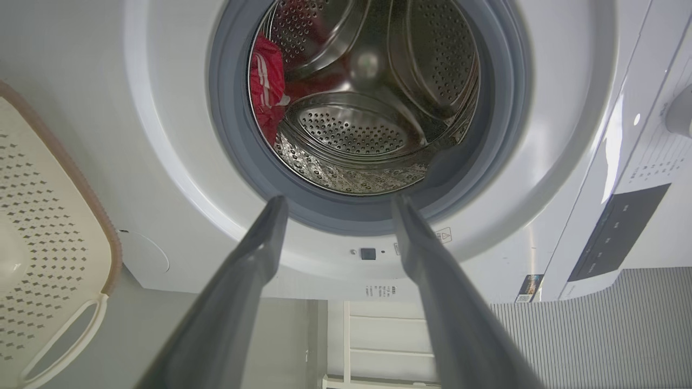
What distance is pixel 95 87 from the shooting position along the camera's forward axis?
0.917 ft

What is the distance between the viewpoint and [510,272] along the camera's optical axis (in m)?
0.362

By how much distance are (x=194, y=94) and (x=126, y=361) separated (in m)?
0.537

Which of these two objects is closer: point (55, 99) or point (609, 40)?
point (609, 40)

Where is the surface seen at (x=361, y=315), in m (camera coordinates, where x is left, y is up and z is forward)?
(-0.118, -0.885, 1.818)

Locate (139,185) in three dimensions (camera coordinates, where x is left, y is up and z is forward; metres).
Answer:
(0.274, 0.003, 0.351)

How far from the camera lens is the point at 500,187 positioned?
1.024 feet

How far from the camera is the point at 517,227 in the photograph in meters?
0.322

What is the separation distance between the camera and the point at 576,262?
0.348 metres

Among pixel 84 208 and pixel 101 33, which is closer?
pixel 101 33

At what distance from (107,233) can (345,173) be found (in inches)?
19.15

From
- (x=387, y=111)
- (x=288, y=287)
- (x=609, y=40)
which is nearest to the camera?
(x=609, y=40)

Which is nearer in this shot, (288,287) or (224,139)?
(224,139)

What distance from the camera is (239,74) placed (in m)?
0.306

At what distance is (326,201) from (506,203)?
237 millimetres

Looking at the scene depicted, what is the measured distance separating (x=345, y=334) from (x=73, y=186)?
1902 mm

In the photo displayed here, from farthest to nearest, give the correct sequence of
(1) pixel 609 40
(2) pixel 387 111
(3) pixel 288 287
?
(2) pixel 387 111 > (3) pixel 288 287 > (1) pixel 609 40

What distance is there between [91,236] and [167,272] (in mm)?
154

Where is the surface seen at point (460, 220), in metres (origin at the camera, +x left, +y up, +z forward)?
(-0.151, -0.044, 0.345)

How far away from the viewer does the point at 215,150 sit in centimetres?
33.2

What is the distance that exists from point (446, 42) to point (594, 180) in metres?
0.388

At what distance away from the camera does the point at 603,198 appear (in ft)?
0.961

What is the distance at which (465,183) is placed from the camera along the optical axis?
31.4cm
